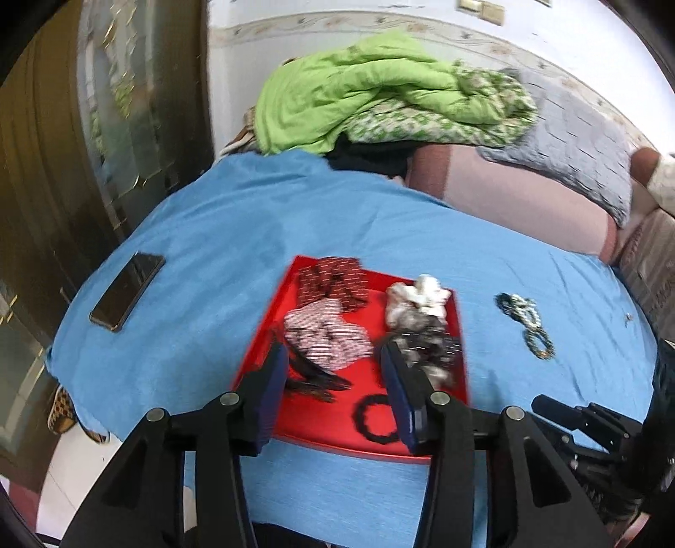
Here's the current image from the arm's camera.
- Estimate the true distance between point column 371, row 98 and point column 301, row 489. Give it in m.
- 0.837 metres
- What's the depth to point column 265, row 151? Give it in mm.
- 679 millimetres
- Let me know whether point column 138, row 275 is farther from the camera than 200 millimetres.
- yes
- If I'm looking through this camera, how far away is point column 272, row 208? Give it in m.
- 0.501 metres
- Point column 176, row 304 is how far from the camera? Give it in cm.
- 31.6 centimetres
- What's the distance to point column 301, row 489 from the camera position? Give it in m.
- 0.185 metres
